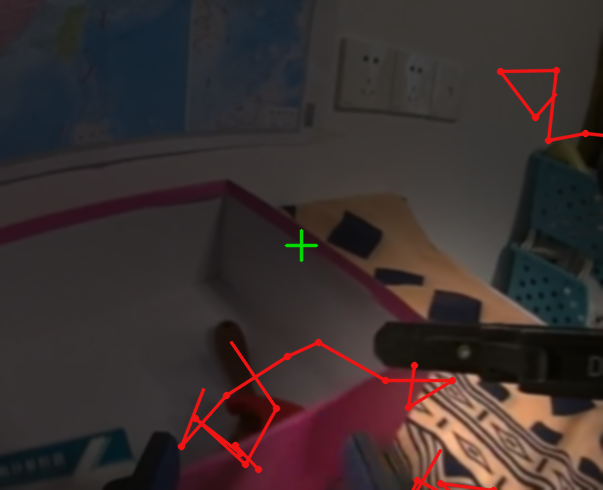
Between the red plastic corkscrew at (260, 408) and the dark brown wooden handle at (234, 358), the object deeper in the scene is the dark brown wooden handle.
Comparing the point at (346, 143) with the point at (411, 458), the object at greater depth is the point at (346, 143).
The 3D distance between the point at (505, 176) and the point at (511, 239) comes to 19.9 centimeters.
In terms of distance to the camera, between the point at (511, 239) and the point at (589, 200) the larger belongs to the point at (511, 239).
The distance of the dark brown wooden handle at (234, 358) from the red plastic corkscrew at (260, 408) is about 6.6 centimeters.
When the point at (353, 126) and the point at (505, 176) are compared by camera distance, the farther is the point at (505, 176).
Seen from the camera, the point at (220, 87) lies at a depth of 38.0 centimeters.
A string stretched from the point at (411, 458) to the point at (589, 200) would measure 73.9 centimeters.
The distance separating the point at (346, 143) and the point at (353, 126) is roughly 2.2 centimeters.
